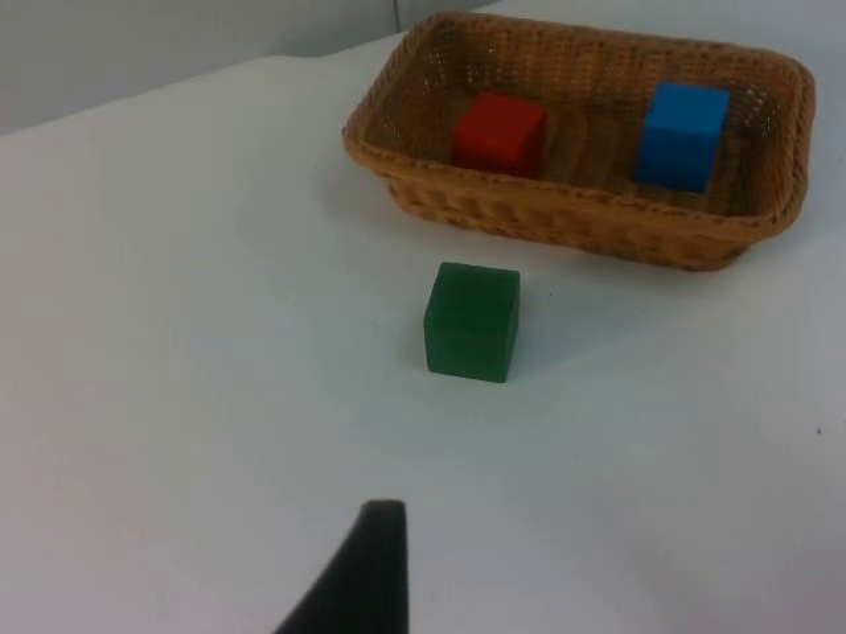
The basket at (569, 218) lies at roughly 51.8 cm from the camera.
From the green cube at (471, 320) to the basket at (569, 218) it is 11.2 cm.
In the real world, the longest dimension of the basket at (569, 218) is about 29.5 cm.
